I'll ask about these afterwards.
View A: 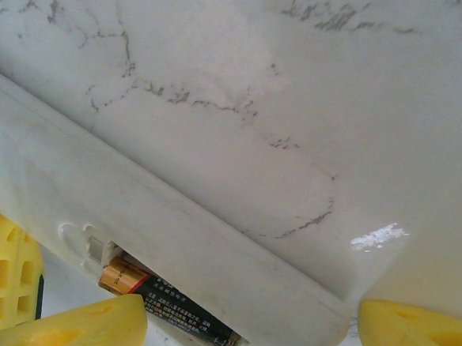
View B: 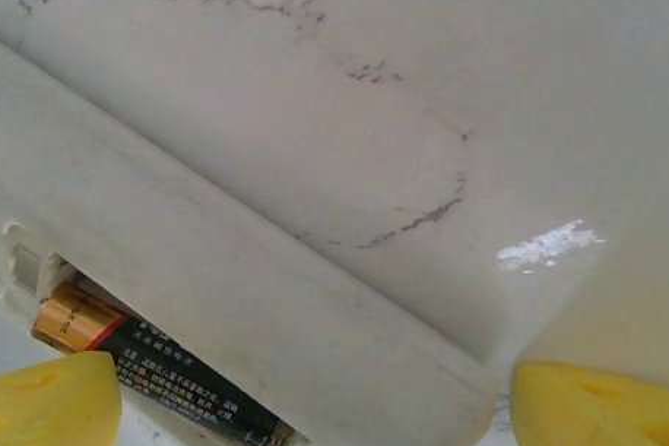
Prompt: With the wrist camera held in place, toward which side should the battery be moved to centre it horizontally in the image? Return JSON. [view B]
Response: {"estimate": "right"}

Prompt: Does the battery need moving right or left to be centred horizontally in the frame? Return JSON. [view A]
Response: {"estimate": "right"}

